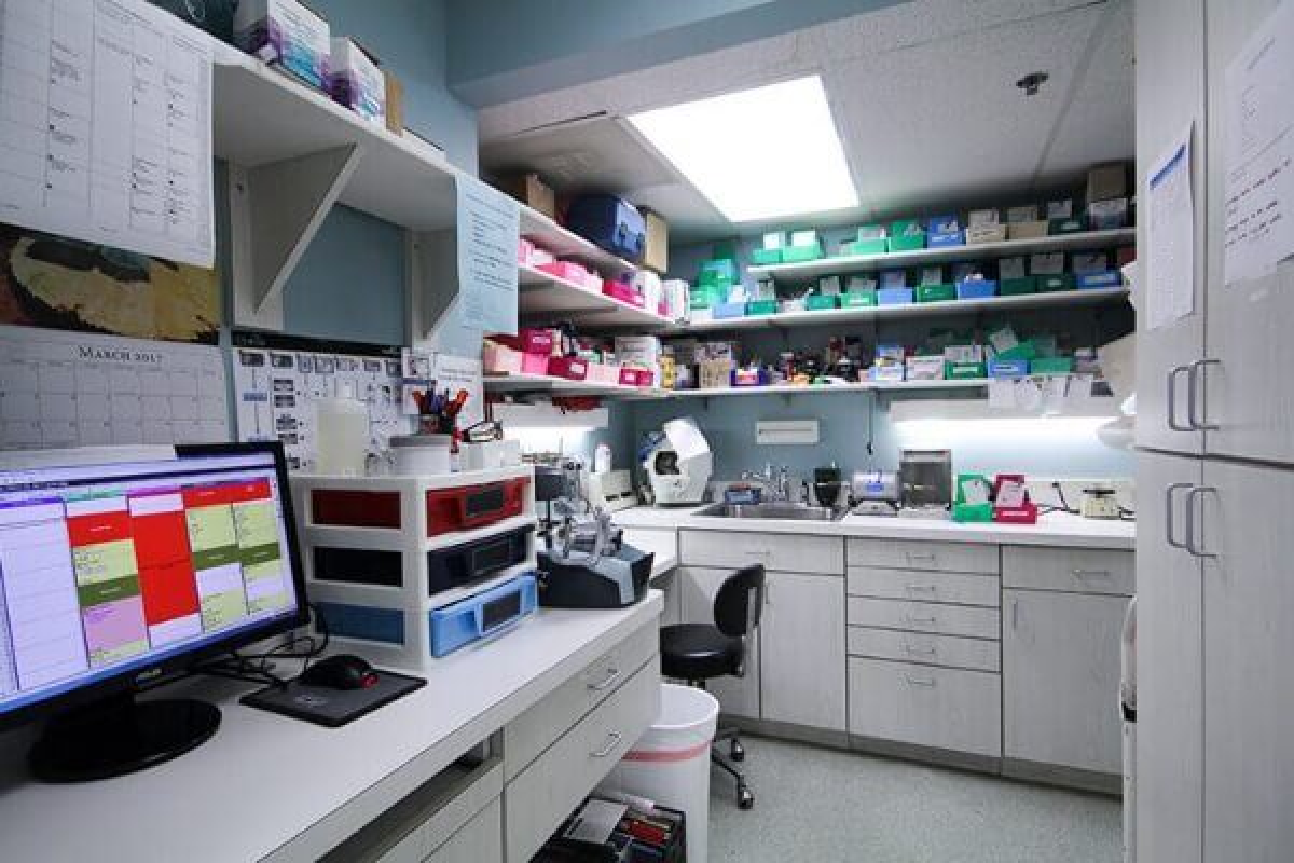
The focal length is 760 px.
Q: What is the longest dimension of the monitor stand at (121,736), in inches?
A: 9.1
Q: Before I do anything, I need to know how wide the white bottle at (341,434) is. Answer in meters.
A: 0.085
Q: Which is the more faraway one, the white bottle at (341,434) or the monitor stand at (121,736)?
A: white bottle
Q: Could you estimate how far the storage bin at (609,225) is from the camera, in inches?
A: 83.8
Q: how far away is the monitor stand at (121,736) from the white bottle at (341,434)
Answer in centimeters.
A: 53.7
